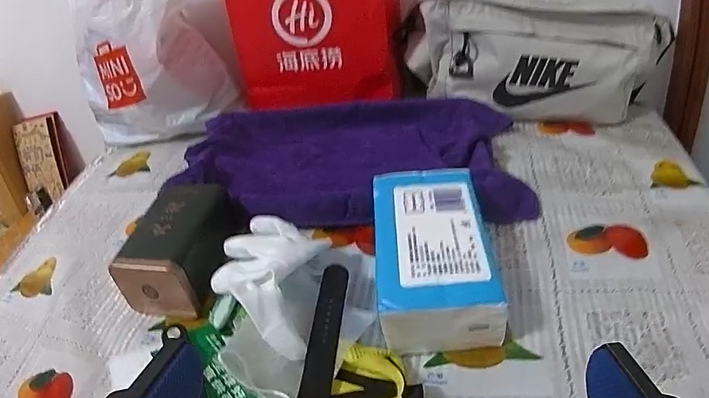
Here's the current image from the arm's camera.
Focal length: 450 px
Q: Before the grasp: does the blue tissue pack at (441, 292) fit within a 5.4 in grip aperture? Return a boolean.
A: True
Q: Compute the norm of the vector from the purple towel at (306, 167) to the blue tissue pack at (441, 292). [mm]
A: About 296 mm.
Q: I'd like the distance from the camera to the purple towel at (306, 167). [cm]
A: Its depth is about 53.9 cm.
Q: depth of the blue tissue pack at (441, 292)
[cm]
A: It's 30.3 cm away.
